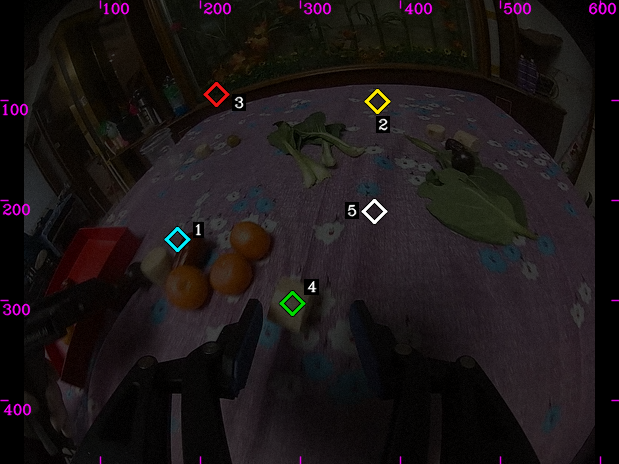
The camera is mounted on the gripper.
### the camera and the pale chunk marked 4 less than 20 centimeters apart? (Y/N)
Y

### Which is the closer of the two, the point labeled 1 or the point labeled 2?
the point labeled 1

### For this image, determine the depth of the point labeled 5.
19.4 centimeters

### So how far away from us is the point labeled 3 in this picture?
116.0 centimeters

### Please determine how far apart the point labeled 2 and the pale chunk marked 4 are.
44.3 centimeters

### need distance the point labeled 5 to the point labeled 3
144.9 centimeters

